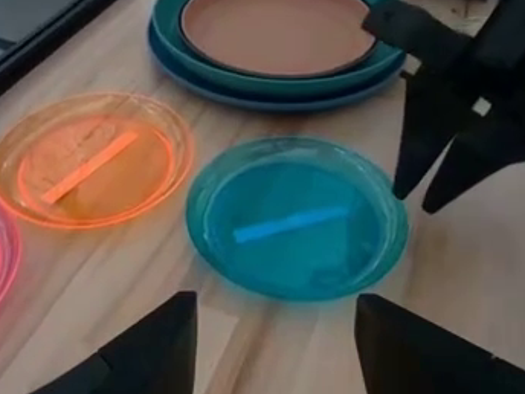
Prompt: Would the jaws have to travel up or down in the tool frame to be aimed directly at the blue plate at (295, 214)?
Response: down

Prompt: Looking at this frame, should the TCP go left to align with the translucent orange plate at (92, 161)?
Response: Yes.

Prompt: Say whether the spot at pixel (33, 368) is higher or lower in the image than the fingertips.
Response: Lower.

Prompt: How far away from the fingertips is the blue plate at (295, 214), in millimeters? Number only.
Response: 262

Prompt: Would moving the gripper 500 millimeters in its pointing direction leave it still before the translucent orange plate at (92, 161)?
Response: No.

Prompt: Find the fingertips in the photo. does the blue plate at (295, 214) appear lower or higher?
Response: Higher.

